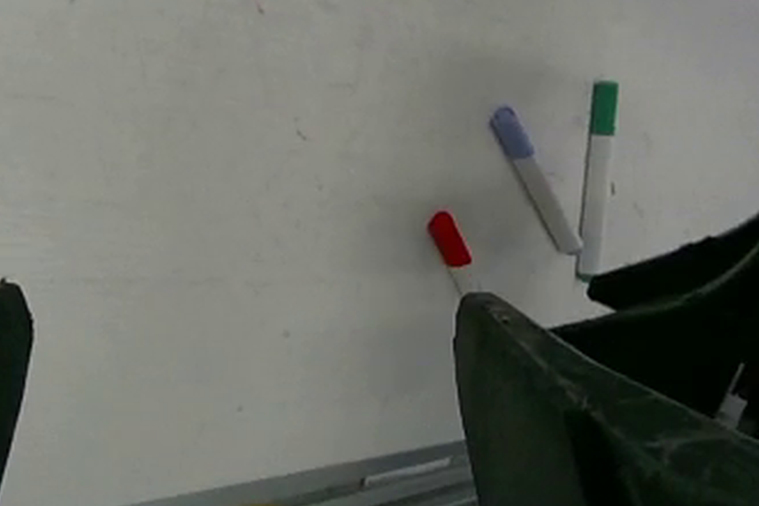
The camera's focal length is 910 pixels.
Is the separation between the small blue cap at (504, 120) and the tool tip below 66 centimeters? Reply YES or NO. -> YES
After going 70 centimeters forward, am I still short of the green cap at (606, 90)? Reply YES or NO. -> NO
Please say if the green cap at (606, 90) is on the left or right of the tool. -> Right, judging by the image.
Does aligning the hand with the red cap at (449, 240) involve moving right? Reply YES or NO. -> YES
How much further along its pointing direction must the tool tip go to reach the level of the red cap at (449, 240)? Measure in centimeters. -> Around 19.0 centimeters forward.
